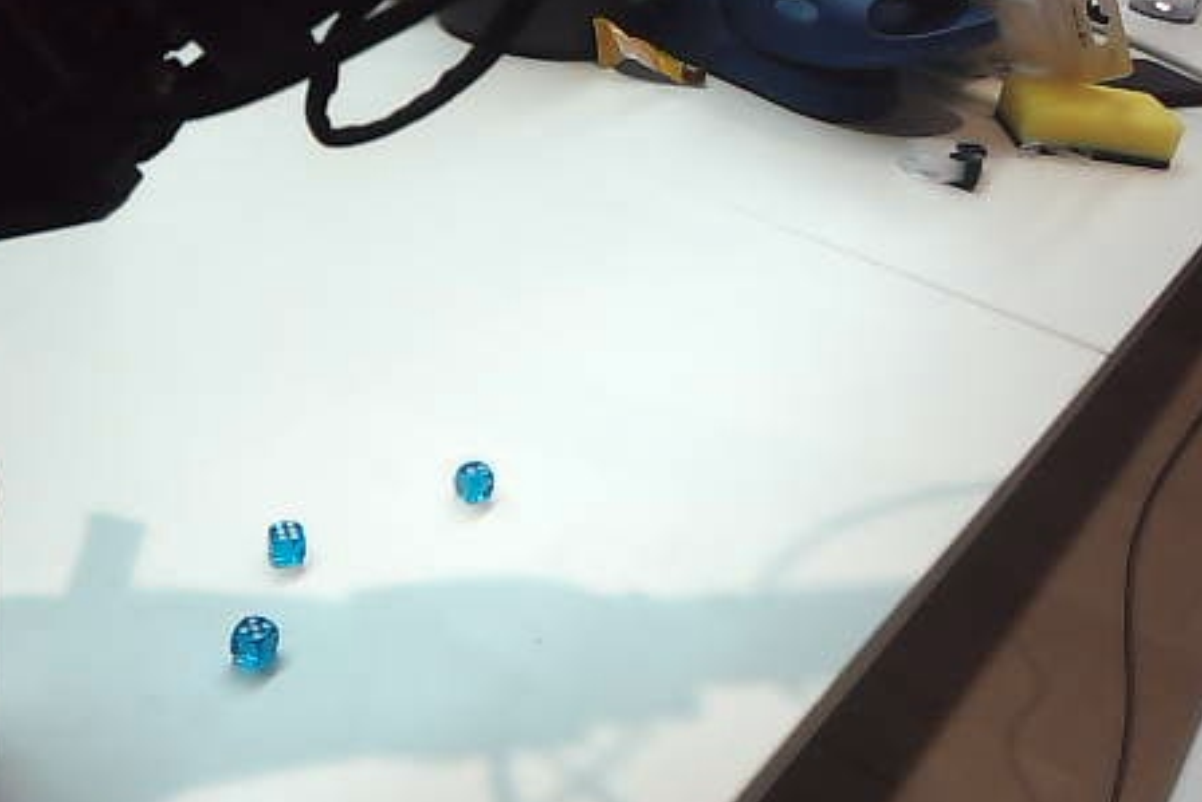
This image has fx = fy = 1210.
* **the blue dice at (288, 548) compared to the yellow sponge at (1096, 116), nearer:** The blue dice.
* **the yellow sponge at (1096, 116) width, estimated:** 4.6 centimeters.
* **the yellow sponge at (1096, 116)–the blue dice at (288, 548) distance:** 69.6 centimeters.
